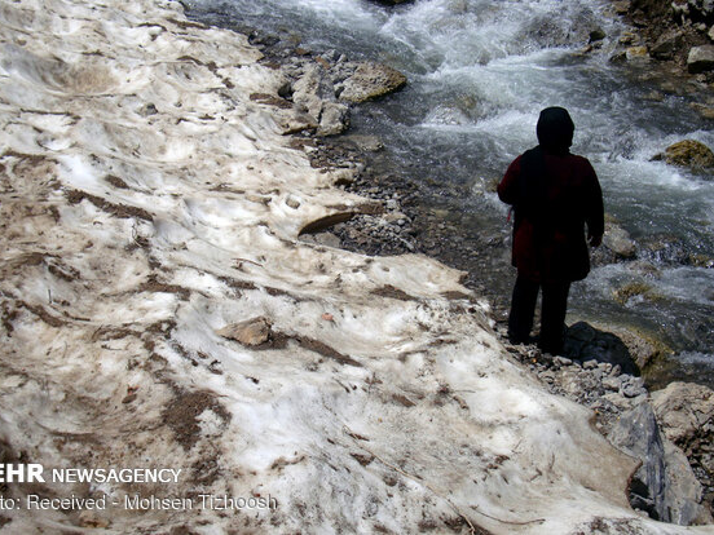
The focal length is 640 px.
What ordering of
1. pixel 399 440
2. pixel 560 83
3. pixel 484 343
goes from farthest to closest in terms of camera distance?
1. pixel 560 83
2. pixel 484 343
3. pixel 399 440

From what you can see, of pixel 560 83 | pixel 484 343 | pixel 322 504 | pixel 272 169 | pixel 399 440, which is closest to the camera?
pixel 322 504

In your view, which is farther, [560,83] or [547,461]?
[560,83]

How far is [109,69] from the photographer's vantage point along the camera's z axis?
9.21 meters

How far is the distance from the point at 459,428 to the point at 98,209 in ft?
12.1

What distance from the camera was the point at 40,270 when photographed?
4.64m

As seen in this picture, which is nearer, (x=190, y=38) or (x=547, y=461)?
(x=547, y=461)

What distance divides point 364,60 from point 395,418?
9.47 metres

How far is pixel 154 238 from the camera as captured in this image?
565cm

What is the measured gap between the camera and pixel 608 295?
286 inches

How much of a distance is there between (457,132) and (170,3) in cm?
636

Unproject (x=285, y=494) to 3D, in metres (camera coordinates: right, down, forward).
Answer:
(-0.35, 1.11, 3.14)

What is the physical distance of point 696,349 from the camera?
6.61 m

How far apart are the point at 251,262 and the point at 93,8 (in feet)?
24.4

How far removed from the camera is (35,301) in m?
4.38

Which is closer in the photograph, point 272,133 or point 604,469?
point 604,469

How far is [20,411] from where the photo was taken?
3345mm

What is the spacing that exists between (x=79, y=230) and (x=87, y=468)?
277 centimetres

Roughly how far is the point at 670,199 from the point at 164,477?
8.18 m

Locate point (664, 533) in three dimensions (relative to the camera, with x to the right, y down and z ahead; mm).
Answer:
(1551, 1343, 3288)

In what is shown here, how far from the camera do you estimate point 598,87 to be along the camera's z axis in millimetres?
12186

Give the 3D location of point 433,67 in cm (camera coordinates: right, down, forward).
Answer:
(150, -390, 1257)

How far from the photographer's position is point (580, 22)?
1456cm
